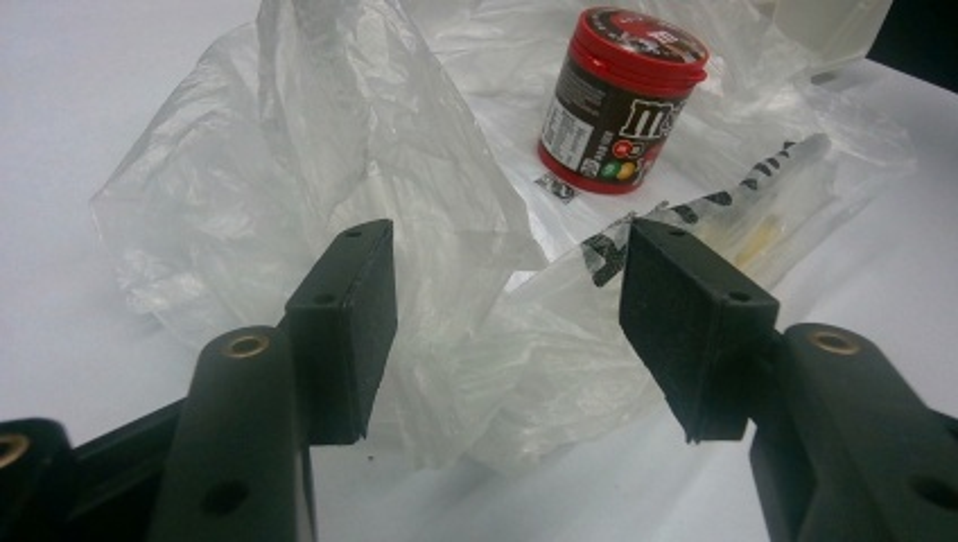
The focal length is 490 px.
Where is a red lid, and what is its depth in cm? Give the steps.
Location: (642, 46)
Edge pixels: (576, 28), (705, 61)
Apparent size = √((705 − 576)² + (61 − 28)²) = 133 px
Actual size ≈ 6.1 cm
Distance = focal length × actual size ÷ apparent size = 490 × 6.1 ÷ 133 = 22.5 cm
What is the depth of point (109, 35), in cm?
28.5
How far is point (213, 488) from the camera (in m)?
0.051
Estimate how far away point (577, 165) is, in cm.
25.4
